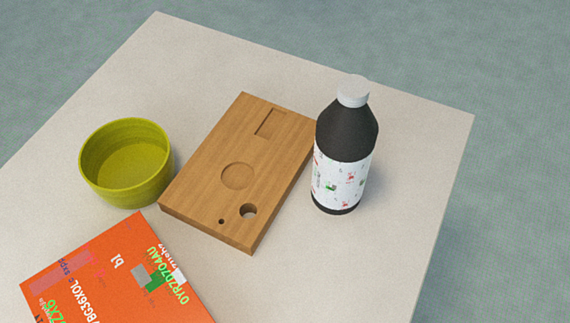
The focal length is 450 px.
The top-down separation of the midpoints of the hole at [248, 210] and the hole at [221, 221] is 0.03 metres.
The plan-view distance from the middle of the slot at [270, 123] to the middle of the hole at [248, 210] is 0.13 metres.
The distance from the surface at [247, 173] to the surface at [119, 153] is 0.18 metres.
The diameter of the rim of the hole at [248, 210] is 0.02 metres.
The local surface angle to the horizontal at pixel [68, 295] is 0°.
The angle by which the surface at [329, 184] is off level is 90°.
